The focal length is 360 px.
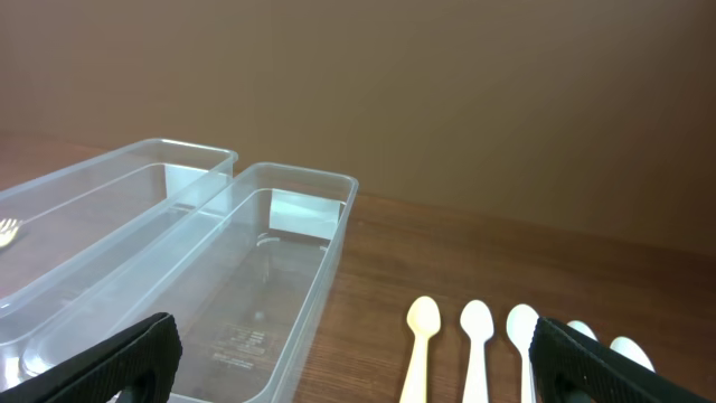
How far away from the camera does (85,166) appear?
39.8 cm

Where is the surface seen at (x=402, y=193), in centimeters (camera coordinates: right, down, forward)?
(8.3, -1.2, 63.6)

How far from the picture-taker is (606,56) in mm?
500

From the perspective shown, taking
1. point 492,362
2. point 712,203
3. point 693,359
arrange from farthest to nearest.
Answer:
point 712,203 > point 693,359 > point 492,362

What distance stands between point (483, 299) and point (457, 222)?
186 mm

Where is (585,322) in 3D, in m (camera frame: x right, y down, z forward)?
(0.255, 0.136, 0.397)

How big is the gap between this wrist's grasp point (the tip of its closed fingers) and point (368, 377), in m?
0.233

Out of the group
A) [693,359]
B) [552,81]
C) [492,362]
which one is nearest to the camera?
[492,362]

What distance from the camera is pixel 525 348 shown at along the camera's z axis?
345mm

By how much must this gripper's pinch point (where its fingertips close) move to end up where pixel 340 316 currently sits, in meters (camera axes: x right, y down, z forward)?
(-0.014, 0.080, 0.264)

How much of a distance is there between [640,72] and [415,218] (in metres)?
0.374

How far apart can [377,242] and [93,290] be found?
31.7 cm

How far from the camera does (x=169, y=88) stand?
62.4 cm

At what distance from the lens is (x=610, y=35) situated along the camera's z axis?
0.488 metres

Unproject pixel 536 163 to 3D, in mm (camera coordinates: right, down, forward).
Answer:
(291, -58, 578)

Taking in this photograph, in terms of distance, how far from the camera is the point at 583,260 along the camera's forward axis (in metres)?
0.525

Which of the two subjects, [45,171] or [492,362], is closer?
[492,362]

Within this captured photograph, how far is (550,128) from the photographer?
1.809 ft

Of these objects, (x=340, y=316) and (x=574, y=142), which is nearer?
(x=340, y=316)

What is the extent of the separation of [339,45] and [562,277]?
455 millimetres

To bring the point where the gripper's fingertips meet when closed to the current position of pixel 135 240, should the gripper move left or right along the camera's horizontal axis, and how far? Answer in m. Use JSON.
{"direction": "left", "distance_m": 0.196}

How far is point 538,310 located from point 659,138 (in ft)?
1.149

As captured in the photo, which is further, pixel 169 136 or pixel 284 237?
pixel 169 136

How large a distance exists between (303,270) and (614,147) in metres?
0.500

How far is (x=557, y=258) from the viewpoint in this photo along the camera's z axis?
0.522 meters

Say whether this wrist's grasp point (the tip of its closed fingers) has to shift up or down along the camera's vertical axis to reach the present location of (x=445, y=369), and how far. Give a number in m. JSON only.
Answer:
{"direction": "down", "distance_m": 0.114}

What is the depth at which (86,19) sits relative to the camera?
1.954 feet
